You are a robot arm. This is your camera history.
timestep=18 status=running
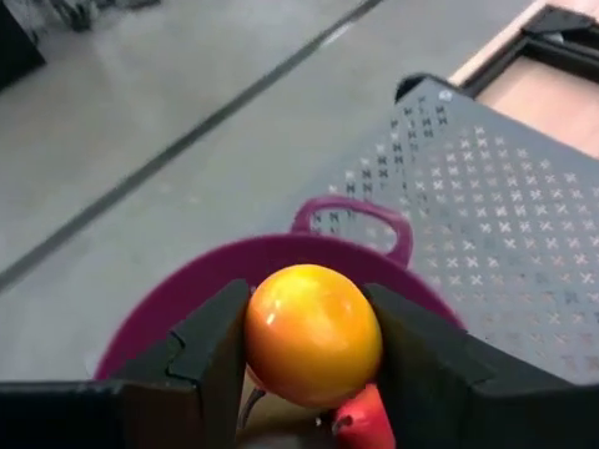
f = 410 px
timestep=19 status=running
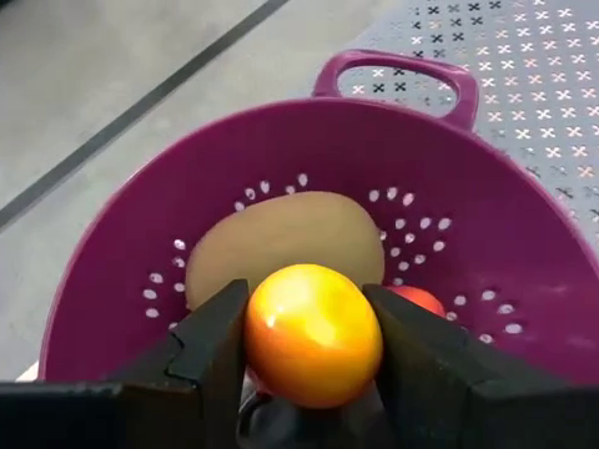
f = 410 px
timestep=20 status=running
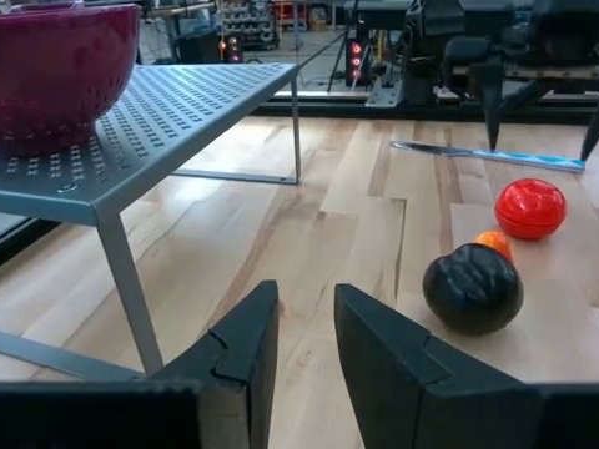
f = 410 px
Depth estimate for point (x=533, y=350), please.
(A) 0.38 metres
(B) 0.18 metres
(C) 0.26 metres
C
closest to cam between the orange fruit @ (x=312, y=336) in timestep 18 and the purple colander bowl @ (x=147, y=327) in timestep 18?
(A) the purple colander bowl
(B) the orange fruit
B
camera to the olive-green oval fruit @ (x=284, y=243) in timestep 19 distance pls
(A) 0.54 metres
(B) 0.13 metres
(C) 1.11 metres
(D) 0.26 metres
B
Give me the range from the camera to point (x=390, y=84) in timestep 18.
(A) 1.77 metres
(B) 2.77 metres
A
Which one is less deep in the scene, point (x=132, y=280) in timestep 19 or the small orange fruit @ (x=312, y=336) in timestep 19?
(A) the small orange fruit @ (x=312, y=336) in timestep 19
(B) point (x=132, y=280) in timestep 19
A
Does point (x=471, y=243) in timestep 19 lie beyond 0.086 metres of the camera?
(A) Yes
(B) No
A
